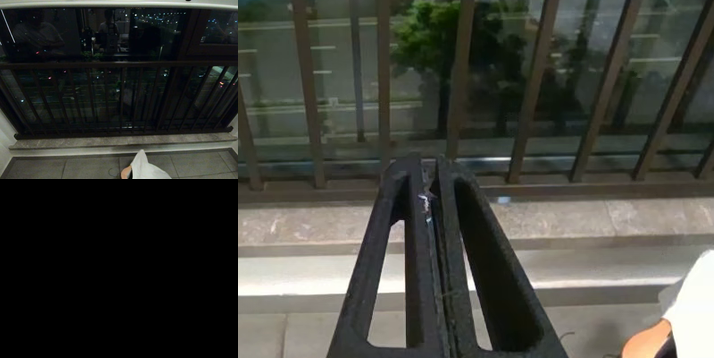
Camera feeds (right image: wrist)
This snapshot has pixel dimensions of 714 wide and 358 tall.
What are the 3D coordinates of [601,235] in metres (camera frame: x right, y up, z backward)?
(0.233, -0.107, -1.163)

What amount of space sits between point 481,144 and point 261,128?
41.1 cm

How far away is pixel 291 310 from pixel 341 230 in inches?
11.34

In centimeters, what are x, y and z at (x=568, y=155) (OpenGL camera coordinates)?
(17.4, 4.7, -117.5)

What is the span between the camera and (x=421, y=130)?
3.515 ft

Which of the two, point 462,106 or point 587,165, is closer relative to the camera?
point 462,106

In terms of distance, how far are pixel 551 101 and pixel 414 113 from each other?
0.793 feet

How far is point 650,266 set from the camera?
130.3 cm

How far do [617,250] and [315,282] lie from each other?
63.0cm

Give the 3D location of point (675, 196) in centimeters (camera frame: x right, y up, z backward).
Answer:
(39.0, -3.4, -123.4)

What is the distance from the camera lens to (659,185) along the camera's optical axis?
1206 mm

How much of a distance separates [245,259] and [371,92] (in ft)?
1.437

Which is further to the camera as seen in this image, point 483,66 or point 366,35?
point 483,66

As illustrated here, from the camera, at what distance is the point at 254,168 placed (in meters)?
1.039

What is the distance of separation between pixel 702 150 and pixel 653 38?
12.63 inches

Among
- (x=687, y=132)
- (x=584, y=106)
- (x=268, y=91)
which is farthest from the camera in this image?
(x=687, y=132)

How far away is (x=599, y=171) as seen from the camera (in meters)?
1.199

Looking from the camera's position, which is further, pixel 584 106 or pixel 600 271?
pixel 600 271

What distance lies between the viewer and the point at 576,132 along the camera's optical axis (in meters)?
1.133

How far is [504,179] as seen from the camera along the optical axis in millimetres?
1160

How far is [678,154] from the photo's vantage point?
1231mm

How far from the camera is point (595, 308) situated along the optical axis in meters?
1.358

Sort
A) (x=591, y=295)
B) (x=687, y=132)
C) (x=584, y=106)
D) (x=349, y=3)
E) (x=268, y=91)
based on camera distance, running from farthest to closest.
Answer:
(x=591, y=295)
(x=687, y=132)
(x=584, y=106)
(x=268, y=91)
(x=349, y=3)
